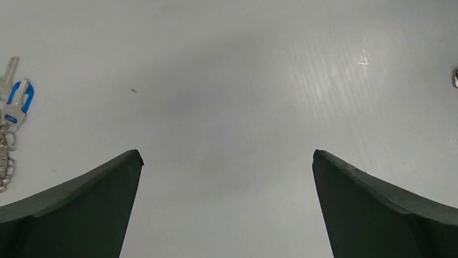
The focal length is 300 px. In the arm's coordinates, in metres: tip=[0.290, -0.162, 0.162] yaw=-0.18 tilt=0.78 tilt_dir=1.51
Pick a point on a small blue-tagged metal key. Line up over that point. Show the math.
Small blue-tagged metal key: at (15, 110)
Spot straight below the gripper: (246, 121)
Offset right in the picture ≈ -0.249 m
Offset up in the picture ≈ 0.011 m
Picture right, in the arm's axes = (cos(yaw), sin(yaw)) = (cos(-0.18), sin(-0.18)) = (0.984, -0.179)
Picture up, in the arm's axes = (-sin(yaw), cos(yaw)) = (0.179, 0.984)
Move = offset right × picture right + offset up × picture up = -0.249 × (0.984, -0.179) + 0.011 × (0.179, 0.984) = (-0.243, 0.055) m
Target = tip + move = (0.290, -0.162) + (-0.243, 0.055) = (0.047, -0.107) m
Distance to move = √((-0.243)² + 0.055²) = 0.249 m
Already lined up (within 0.02 m)? 0.249 ≥ 0.02, so no
